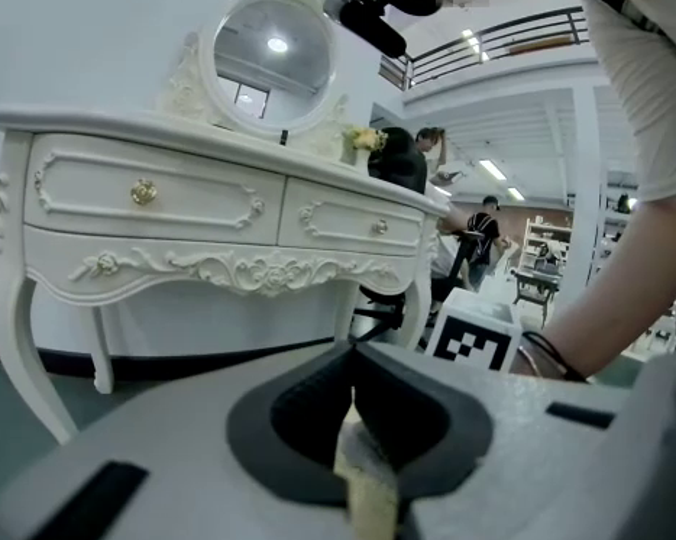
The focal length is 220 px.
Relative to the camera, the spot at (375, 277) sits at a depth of 50 centimeters.
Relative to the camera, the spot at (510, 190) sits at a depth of 442 centimeters.
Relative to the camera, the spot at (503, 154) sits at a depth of 334 centimeters.
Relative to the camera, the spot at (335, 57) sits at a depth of 64 centimeters.
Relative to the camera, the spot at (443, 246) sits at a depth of 109 centimeters.
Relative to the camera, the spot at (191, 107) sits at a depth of 48 centimeters.
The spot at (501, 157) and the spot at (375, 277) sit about 508 centimeters from each other.
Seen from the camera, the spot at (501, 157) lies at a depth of 349 centimeters.
